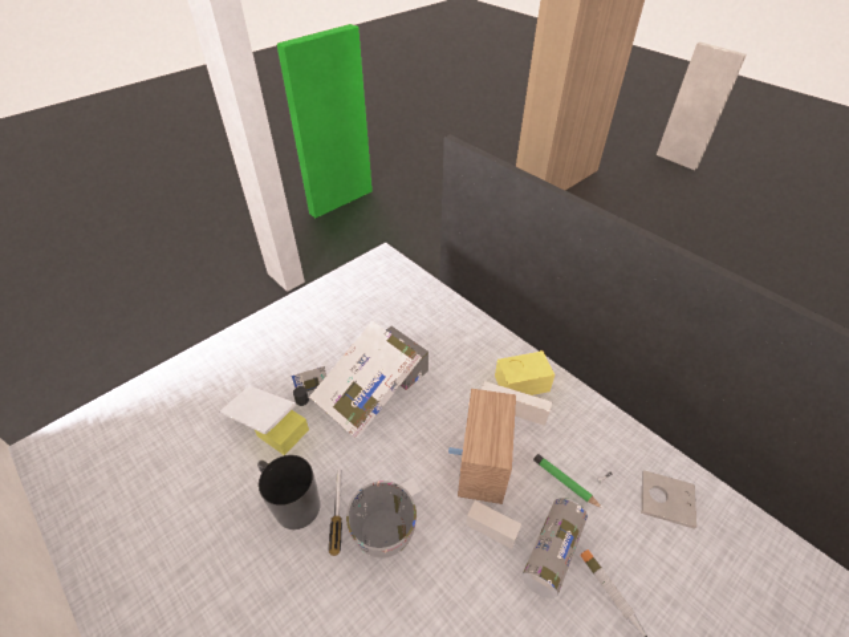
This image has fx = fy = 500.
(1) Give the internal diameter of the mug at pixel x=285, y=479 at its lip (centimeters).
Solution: 7.7 centimetres
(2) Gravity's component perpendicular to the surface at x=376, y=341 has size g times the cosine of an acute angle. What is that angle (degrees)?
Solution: 24°
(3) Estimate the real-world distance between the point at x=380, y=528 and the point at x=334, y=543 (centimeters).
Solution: 7.1 centimetres
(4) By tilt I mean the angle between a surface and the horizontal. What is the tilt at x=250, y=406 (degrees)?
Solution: 22°
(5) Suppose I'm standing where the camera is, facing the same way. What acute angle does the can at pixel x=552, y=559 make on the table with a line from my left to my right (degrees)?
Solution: 59°
